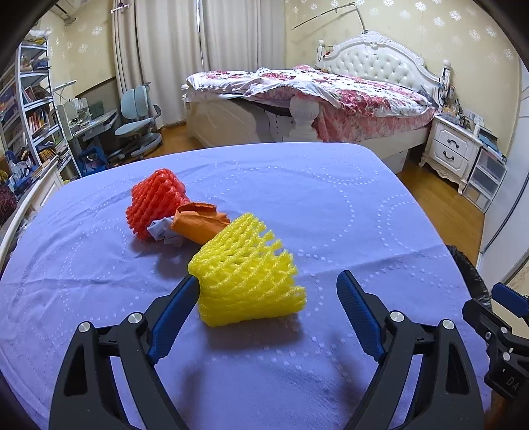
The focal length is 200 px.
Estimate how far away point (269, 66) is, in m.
2.45
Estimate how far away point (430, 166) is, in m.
1.39
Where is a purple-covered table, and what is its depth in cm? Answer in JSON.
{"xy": [330, 205], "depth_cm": 21.4}
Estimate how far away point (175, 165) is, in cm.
30.8
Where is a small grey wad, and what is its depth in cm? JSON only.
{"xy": [164, 231], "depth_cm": 15.1}
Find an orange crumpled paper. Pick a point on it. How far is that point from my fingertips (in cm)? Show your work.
Where the fingertips would meet: at (265, 275), depth ≈ 13.1 cm
Orange crumpled paper: at (198, 225), depth ≈ 15.5 cm
Forward = object depth − fingertip depth = 15.5 − 13.1 = 2.4 cm
Right of the fingertips ≈ -5.4 cm
Down from the fingertips ≈ -3.2 cm
Distance = √(forward² + right² + down²) = √(2.4² + (-5.4)² + (-3.2)²) = 6.7 cm
